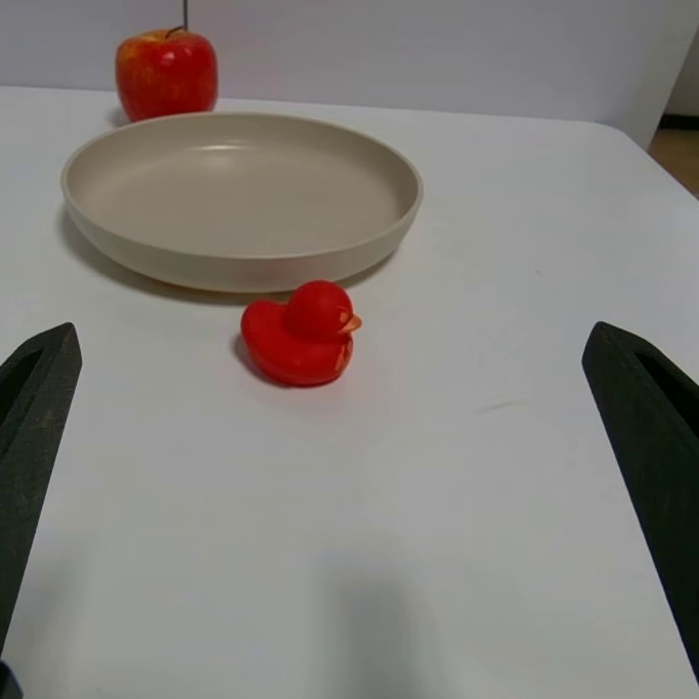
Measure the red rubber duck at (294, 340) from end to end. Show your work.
Physical span ≈ 4.9 cm
Opposite edges: (250, 356), (358, 318)
Span in the image = √((358 − 250)² + (356 − 318)²) = 114 px
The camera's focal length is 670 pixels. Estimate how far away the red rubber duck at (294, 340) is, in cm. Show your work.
Distance = focal length × physical span / span in the image = 670 × 4.9 / 114 = 28.8 cm
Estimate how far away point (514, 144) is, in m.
0.56
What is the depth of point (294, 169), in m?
0.47
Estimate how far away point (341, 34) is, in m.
0.59
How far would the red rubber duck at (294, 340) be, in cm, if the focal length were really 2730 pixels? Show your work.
Distance = focal length × physical span / span in the image = 2730 × 4.9 / 114 = 117.3 cm
